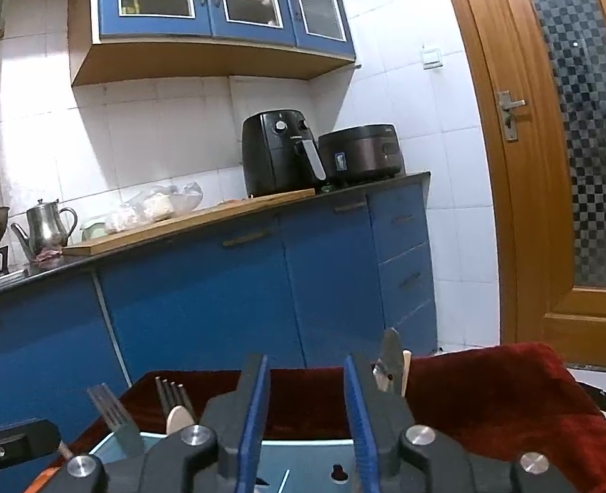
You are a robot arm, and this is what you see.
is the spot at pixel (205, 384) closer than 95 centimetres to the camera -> yes
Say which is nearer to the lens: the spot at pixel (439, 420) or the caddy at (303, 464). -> caddy at (303, 464)
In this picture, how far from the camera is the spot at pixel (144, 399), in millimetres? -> 465
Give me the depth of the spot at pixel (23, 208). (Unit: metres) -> 0.917
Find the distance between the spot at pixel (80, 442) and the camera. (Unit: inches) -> 14.4
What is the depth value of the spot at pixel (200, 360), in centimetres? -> 79.5
